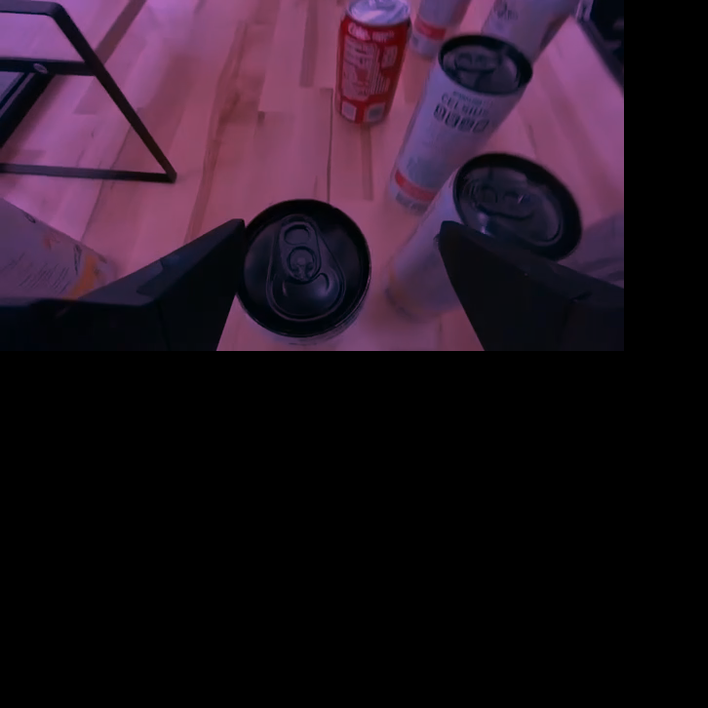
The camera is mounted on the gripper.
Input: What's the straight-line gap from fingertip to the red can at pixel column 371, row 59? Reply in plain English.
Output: Around 21.7 cm to the red can at pixel column 371, row 59.
